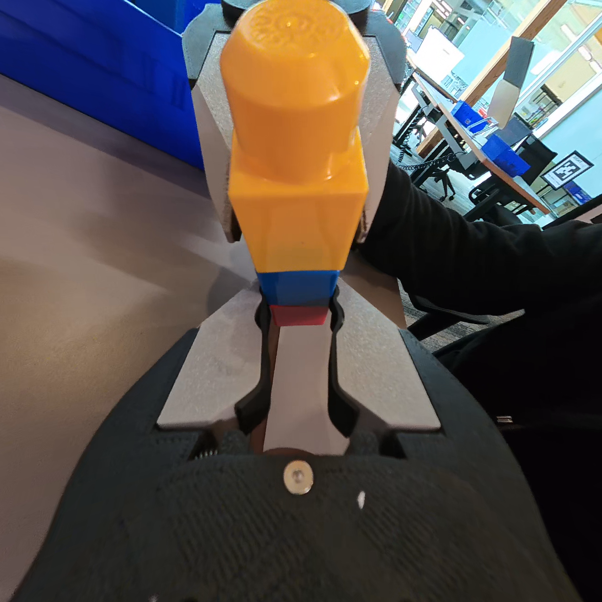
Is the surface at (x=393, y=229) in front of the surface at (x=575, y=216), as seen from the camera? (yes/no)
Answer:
Yes.
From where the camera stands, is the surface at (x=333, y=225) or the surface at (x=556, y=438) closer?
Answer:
surface at (x=333, y=225)
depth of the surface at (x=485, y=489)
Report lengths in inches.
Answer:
2.0
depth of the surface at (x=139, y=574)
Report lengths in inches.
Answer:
1.5
